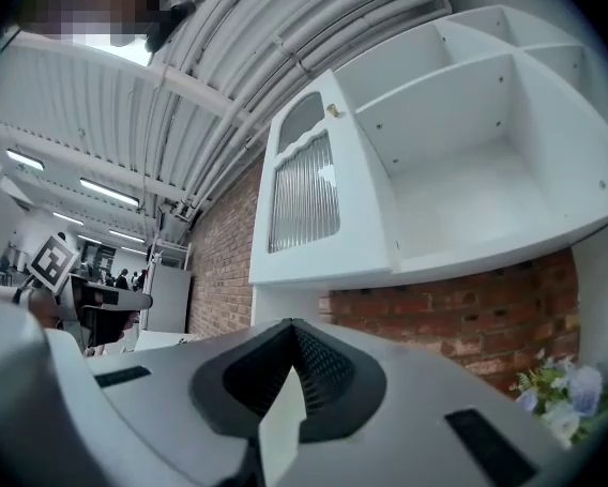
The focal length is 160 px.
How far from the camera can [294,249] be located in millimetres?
289

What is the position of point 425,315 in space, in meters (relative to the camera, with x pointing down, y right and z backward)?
(0.198, 0.339, -0.375)

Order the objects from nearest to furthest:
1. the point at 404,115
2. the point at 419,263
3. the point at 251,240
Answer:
the point at 419,263 < the point at 404,115 < the point at 251,240

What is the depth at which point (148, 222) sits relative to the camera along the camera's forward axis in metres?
3.22

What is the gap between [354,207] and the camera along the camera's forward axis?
0.22m

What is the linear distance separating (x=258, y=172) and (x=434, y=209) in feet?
4.55

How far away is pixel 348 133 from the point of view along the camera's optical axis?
10.46 inches

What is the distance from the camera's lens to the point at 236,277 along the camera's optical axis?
1155 millimetres

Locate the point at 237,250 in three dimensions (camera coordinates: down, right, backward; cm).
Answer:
(6.2, -54.4, -124.8)

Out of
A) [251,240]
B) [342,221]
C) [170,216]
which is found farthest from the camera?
[170,216]

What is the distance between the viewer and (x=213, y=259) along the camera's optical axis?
1.63 metres

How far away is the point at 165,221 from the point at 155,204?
1.443ft

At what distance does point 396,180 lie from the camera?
45.9 centimetres

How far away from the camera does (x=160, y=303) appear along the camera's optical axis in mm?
1592

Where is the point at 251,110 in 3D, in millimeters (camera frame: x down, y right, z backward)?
(-1432, -547, -1389)

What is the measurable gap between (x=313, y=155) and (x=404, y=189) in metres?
0.30

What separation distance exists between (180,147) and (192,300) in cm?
218.2

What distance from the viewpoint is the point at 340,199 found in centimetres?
24.5

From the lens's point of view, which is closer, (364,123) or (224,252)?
(364,123)

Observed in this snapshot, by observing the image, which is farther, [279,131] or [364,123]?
[279,131]

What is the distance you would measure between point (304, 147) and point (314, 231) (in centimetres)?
23.5

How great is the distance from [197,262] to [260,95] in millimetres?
2337

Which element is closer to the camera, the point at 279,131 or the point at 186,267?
the point at 279,131
